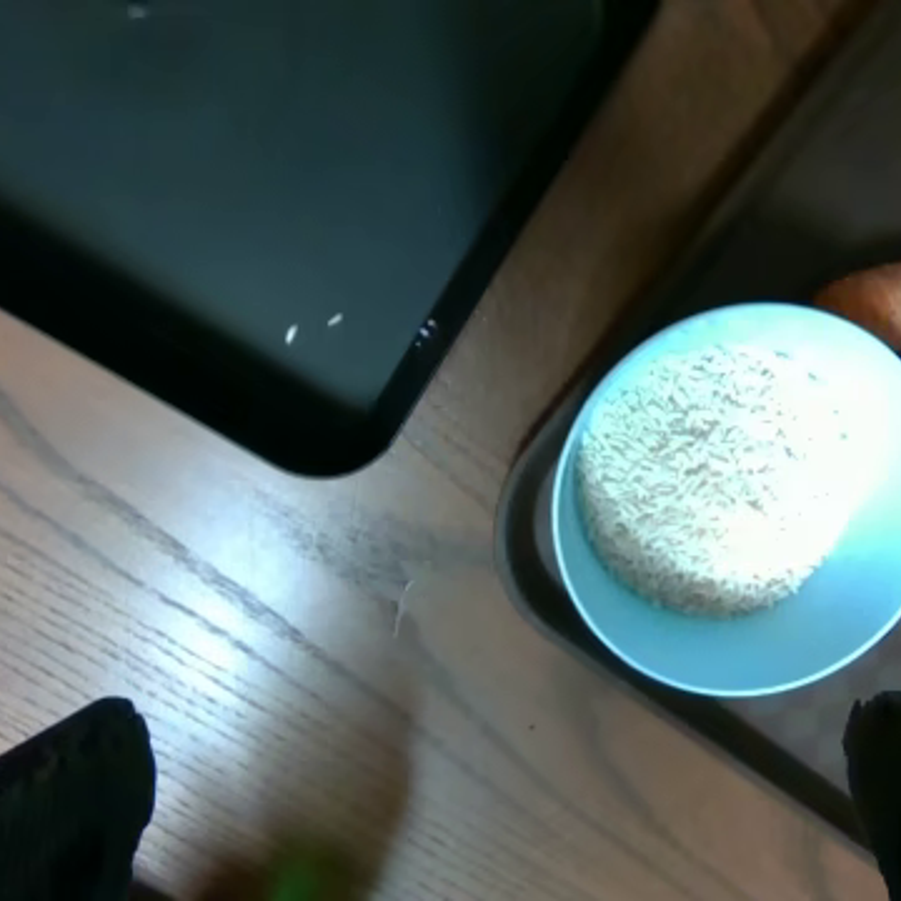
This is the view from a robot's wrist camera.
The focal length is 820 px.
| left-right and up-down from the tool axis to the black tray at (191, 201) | left: 9.6 centimeters, then up: 3.0 centimeters |
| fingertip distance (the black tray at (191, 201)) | 22.1 centimeters |
